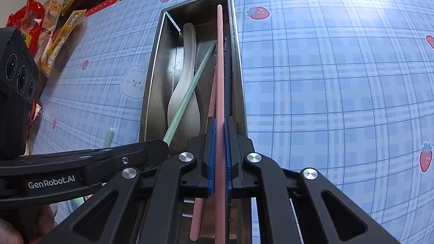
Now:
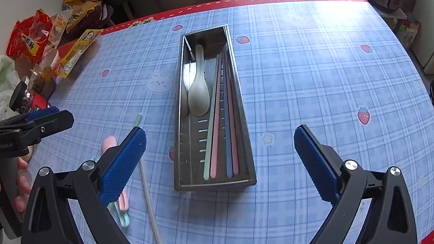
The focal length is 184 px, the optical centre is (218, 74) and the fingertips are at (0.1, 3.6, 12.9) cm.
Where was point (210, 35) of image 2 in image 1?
[206, 7]
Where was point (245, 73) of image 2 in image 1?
[259, 74]
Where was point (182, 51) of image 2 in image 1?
[159, 37]
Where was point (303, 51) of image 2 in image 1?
[355, 38]
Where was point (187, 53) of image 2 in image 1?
[171, 38]
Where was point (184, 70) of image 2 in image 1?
[166, 64]
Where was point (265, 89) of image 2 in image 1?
[294, 107]
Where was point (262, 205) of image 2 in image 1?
out of view
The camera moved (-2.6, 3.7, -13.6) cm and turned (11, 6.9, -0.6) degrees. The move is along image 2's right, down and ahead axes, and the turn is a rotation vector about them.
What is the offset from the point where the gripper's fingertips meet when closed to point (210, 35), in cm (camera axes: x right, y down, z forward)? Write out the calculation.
Match in image 1: (206, 7)
Lens distortion: small
Without the rotation = (206, 7) rotated by (-11, -6.9, 0.6) degrees = (185, 44)
Disparity in x = 185 − 210 = -25 px
Pixels from centre = 185 − 218 = -33 px
Depth = (focal length × move right − pixels from centre × move ahead) / disparity = (184 × (-2.6) − (-33) × (-13.6)) / (-25) = (-478.4 − 448.8) / (-25) = -927.2 / (-25) = 37.1 cm
Right of the camera ≈ -1.7 cm
Down from the camera ≈ -8.0 cm
Offset = (right, down, depth) − fingertips = (-1.7, -8.0, 37.1) − (0.1, 3.6, 12.9) = (-1.8, -11.6, 24.2) cm
Between the fingers? no
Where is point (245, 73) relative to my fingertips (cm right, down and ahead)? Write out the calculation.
Match in image 1: (259, 74)
Lens distortion: small
Without the rotation = (259, 74) rotated by (-11, -6.9, 0.6) degrees = (237, 110)
Disparity in y = 110 − 73 = 37 px
Pixels from centre = 110 − 74 = 36 px
Depth = (focal length × move down − pixels from centre × move ahead) / disparity = (184 × 3.7 − 36 × (-13.6)) / 37 = (680.8 − (-489.6)) / 37 = 1170.4 / 37 = 31.6 cm
Right of the camera = (x − centre x) × depth / focal length = (245 − 218) × 31.6 / 184 = 4.6 cm
Down from the camera = (y − centre y) × depth / focal length = (73 − 74) × 31.6 / 184 = -0.2 cm
Offset = (right, down, depth) − fingertips = (4.6, -0.2, 31.6) − (0.1, 3.6, 12.9) = (4.5, -3.8, 18.7) cm
Between the fingers? no
